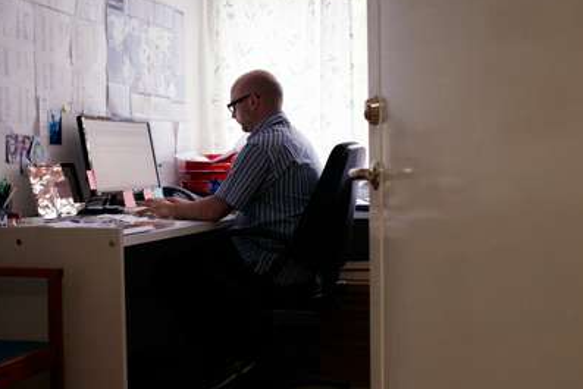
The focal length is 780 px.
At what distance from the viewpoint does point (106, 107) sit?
121 inches

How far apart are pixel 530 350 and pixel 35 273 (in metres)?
1.58

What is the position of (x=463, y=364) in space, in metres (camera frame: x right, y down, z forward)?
(0.20, 0.20, 0.92)

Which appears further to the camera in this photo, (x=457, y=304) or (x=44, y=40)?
(x=44, y=40)

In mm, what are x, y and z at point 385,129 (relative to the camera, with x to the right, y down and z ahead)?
(144, -100, 1203)

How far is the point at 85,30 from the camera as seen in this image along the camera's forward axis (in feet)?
9.58

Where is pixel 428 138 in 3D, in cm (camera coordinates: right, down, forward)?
(18, -7, 102)

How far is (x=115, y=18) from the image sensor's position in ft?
10.3

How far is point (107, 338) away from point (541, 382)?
5.12ft

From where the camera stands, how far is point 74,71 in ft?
9.33

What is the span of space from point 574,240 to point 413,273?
374mm

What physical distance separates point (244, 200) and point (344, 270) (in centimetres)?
81

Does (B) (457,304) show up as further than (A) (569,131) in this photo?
Yes

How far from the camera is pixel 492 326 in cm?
86

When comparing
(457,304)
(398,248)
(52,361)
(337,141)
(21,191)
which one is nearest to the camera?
(457,304)

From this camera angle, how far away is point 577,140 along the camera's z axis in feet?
2.33

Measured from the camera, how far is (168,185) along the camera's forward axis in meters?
3.51

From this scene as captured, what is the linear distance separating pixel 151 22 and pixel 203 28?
50cm

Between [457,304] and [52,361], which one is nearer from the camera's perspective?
[457,304]

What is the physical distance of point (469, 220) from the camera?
0.90m

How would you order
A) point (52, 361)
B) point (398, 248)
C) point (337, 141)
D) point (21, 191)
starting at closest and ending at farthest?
point (398, 248)
point (52, 361)
point (21, 191)
point (337, 141)

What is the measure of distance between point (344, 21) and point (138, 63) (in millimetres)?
1019

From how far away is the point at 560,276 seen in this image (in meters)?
0.74
